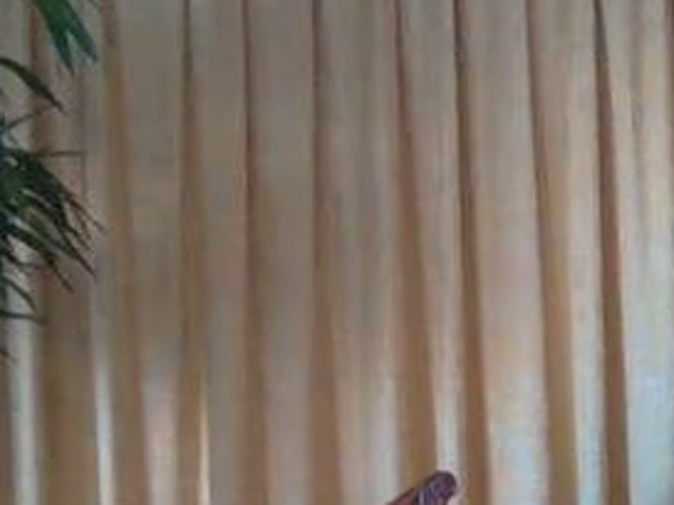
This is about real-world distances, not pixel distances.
How far is the point at (147, 486) located from the point at (516, 491)? Reply in plain English.
Answer:
approx 0.92 meters
Find the distance between the point at (340, 122) and the point at (23, 60). Reply in plain English.
Answer:
Somewhere around 0.82 meters.
distance camera the point at (147, 486)
Reply in plain English.
Answer:
Estimated at 2.43 meters.
What is the distance between the point at (162, 231) and the point at (608, 360), measured point to point? Reply in plain English.
Answer:
1.16 meters
What's the depth to the point at (340, 122)? Reply in plain English.
Answer:
I'd say 2.51 meters.
Depth of the point at (608, 360) from the viewer? Reply in plain English.
Answer:
Its depth is about 2.34 meters.
